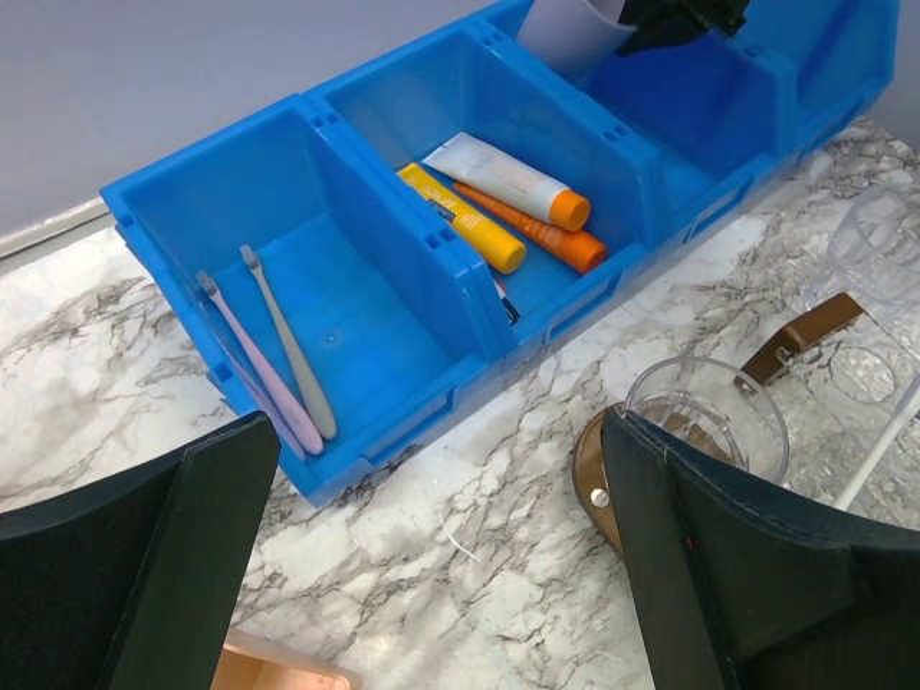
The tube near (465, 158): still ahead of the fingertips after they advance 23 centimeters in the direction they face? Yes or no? Yes.
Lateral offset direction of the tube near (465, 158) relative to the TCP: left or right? Right.
